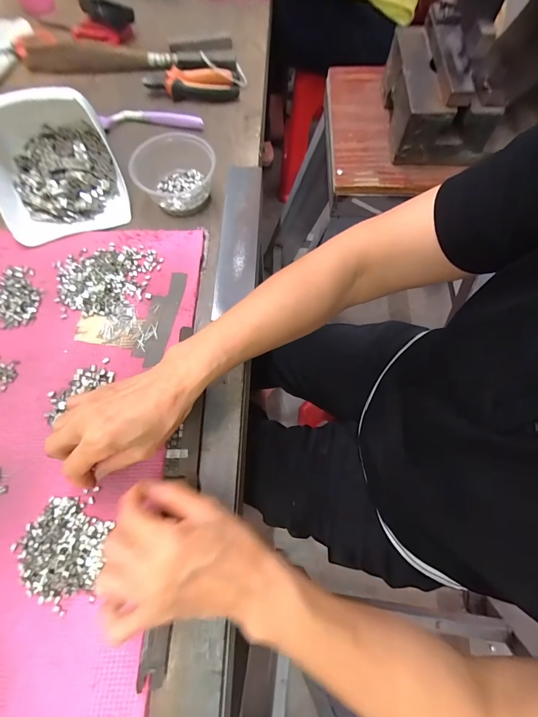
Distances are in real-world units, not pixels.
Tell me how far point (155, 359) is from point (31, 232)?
25.0 cm

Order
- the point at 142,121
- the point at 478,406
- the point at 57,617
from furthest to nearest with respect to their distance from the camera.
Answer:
the point at 142,121, the point at 57,617, the point at 478,406

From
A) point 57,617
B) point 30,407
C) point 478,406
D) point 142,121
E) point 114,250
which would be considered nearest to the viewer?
point 478,406

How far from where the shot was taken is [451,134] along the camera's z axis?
18.44 inches

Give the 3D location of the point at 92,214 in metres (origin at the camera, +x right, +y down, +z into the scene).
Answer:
(-0.237, -0.194, 0.429)

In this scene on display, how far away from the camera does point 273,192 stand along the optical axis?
141.2 centimetres

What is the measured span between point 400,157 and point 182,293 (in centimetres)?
40.7

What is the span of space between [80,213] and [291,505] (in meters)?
0.495

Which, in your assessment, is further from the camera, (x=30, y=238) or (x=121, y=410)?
(x=30, y=238)

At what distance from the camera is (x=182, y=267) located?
396 millimetres

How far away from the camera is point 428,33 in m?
0.505

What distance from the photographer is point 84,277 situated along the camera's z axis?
1.244 feet

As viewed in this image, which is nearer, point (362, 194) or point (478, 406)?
point (478, 406)

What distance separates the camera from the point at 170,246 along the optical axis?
1.332 ft

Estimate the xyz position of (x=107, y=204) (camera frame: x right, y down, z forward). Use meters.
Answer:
(-0.223, -0.212, 0.438)

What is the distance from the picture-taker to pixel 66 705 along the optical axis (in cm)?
25.2

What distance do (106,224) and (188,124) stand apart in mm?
213

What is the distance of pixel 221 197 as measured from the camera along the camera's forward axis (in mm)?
443

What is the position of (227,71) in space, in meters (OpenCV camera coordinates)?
(-0.066, -0.458, 0.509)

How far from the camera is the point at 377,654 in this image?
0.224m

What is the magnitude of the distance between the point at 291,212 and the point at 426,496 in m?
0.833

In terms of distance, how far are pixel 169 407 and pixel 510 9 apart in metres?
0.705

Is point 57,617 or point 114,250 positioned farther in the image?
point 114,250
